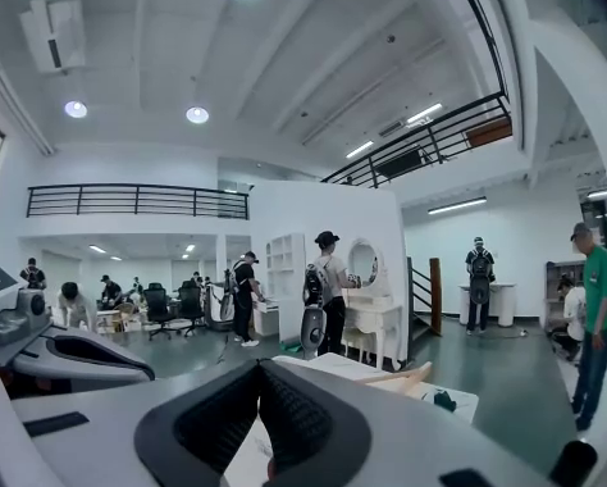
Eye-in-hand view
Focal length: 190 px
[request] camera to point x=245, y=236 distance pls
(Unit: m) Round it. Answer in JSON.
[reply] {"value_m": 4.66}
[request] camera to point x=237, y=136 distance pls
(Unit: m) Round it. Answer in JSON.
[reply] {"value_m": 5.01}
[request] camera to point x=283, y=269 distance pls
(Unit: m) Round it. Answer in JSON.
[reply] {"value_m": 3.35}
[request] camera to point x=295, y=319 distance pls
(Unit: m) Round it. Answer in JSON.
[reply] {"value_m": 2.95}
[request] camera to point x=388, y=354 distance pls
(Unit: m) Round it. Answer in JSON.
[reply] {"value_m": 2.01}
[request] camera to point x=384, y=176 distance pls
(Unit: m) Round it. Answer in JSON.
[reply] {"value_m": 4.17}
